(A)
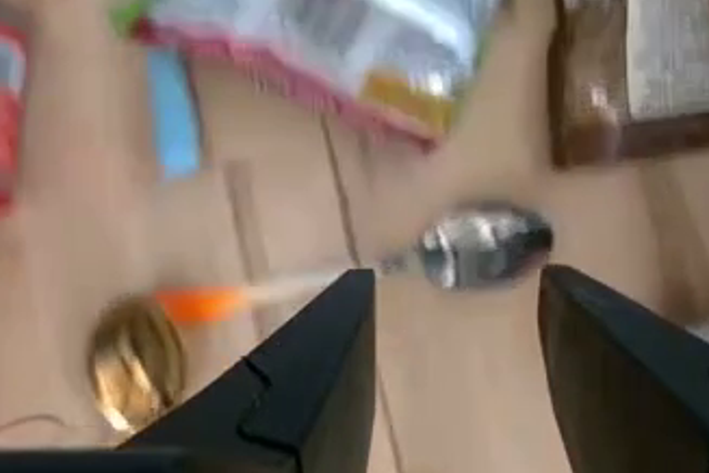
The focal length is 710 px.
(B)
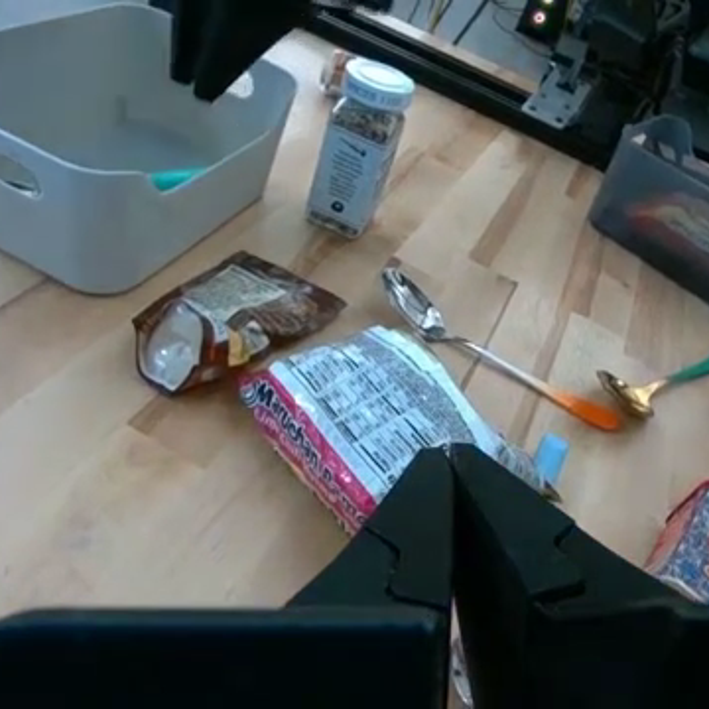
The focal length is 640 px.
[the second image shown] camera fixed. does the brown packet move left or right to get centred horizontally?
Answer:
right
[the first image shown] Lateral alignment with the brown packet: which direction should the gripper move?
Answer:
right
